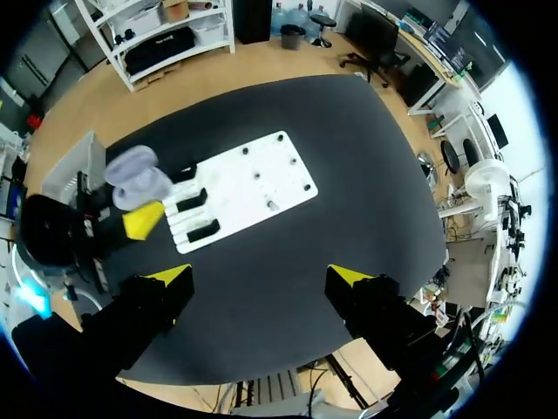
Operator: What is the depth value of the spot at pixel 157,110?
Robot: about 124 centimetres
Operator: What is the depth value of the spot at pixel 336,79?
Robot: about 44 centimetres
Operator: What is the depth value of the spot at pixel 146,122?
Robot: about 121 centimetres
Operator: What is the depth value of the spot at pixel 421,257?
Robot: about 35 centimetres
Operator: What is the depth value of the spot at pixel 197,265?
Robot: about 32 centimetres
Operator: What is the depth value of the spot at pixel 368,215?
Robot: about 36 centimetres
